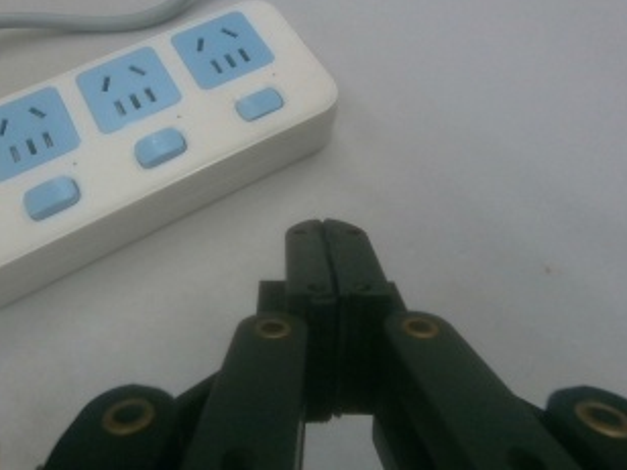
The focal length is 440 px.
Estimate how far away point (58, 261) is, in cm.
16.2
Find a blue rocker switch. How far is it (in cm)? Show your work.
Location: (161, 147)
Edges: (137, 158), (182, 136)
Size in the image = √((182 - 137)² + (158 - 136)²) = 50 px
Actual size ≈ 1.9 cm
Depth = focal length · actual size / size in the image = 440 · 1.9 / 50 = 16.7 cm
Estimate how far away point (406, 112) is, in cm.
20.9
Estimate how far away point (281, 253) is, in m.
0.181
